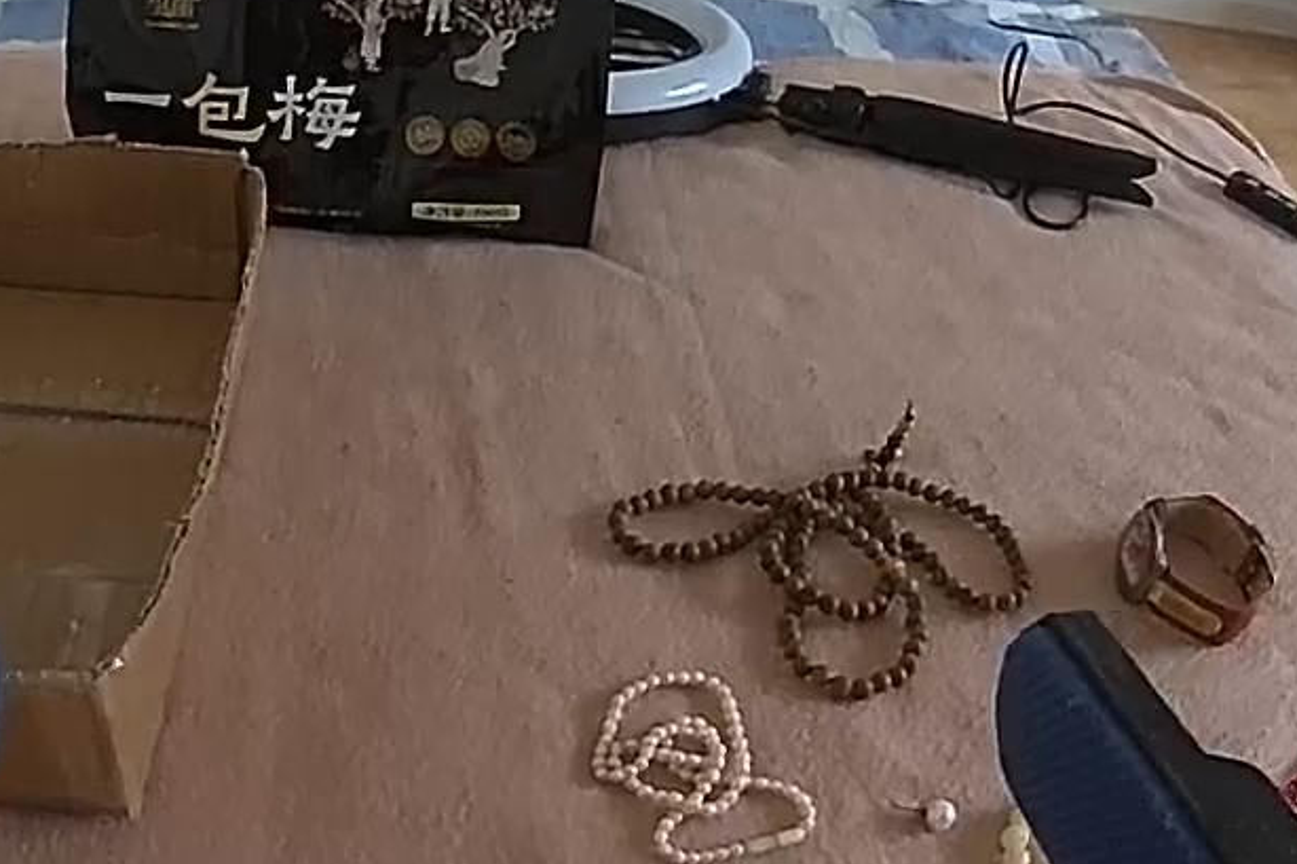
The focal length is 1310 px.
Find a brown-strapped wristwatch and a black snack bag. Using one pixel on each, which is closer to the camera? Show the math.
Brown-strapped wristwatch: pixel (1190, 556), depth: about 41.7 cm
Black snack bag: pixel (402, 49), depth: about 55.1 cm
Compare the depths: 41.7 < 55.1
Answer: brown-strapped wristwatch
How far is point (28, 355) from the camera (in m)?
0.472
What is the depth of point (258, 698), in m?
0.353
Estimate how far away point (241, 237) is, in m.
0.500
